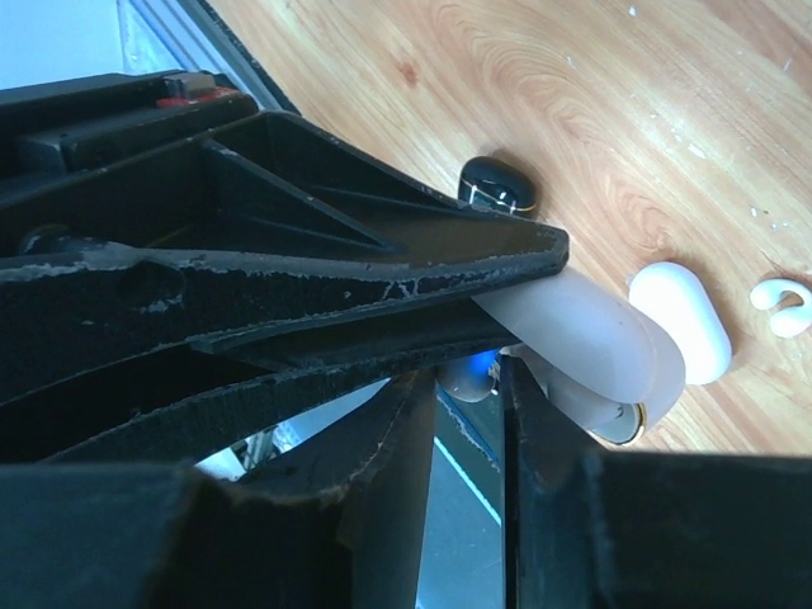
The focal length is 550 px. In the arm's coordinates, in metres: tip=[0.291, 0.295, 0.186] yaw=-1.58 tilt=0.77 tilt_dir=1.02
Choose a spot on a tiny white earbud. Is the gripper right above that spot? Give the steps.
Tiny white earbud: at (792, 320)
Going straight down, the gripper lands at: (701, 204)
Offset right in the picture ~ 0.053 m
Offset up in the picture ~ -0.040 m
Picture right, in the arm's axes = (cos(yaw), sin(yaw)) = (cos(-1.58), sin(-1.58)) = (-0.009, -1.000)
Picture up, in the arm's axes = (-sin(yaw), cos(yaw)) = (1.000, -0.009)
Move = offset right * picture right + offset up * picture up = 0.053 * (-0.009, -1.000) + (-0.040) * (1.000, -0.009) = (-0.040, -0.053) m
New position = tip + move = (0.291, 0.295) + (-0.040, -0.053) = (0.251, 0.242) m
Length of the move = sqrt((-0.040)**2 + (-0.053)**2) = 0.066 m
Lined up (within 0.02 m)? 0.066 >= 0.02, so no
